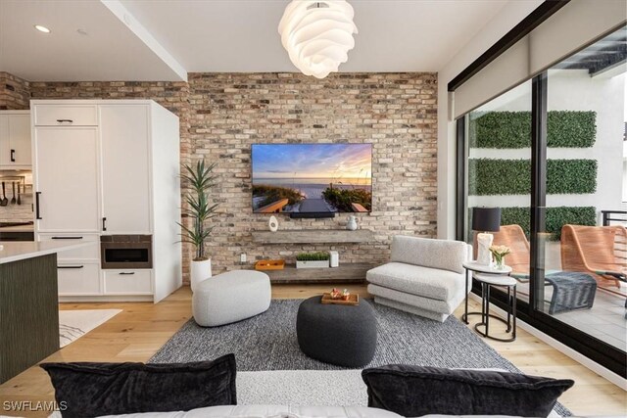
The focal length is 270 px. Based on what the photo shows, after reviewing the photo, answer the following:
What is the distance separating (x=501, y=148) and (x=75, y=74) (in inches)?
221

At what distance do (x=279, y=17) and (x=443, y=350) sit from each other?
11.8ft

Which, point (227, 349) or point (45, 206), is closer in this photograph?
point (227, 349)

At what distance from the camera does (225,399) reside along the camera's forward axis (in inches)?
31.5

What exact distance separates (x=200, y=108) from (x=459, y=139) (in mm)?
3856

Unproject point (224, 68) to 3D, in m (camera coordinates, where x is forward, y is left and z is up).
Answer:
(4.00, 1.29, 2.05)

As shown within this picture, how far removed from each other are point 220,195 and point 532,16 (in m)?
4.08

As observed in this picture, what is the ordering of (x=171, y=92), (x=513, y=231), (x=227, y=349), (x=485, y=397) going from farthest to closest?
(x=171, y=92)
(x=513, y=231)
(x=227, y=349)
(x=485, y=397)

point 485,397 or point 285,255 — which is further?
point 285,255

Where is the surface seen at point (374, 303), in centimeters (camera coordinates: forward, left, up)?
(335, -75, -116)

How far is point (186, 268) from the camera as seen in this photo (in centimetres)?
422

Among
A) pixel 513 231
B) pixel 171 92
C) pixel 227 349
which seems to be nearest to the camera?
pixel 227 349

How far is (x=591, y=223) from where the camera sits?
2303mm

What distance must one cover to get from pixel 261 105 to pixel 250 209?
5.27ft

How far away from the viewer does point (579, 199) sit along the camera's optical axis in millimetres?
2383

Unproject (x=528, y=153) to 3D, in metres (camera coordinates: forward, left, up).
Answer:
(2.78, -2.18, 0.57)

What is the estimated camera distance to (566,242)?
2457 millimetres

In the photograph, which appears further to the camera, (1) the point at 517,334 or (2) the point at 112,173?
(2) the point at 112,173

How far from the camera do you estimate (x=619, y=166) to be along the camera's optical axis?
213 centimetres

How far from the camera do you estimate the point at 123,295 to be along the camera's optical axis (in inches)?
139

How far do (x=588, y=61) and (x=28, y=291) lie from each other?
16.3 feet

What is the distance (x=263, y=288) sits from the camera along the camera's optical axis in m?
3.04

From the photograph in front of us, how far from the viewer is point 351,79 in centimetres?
419
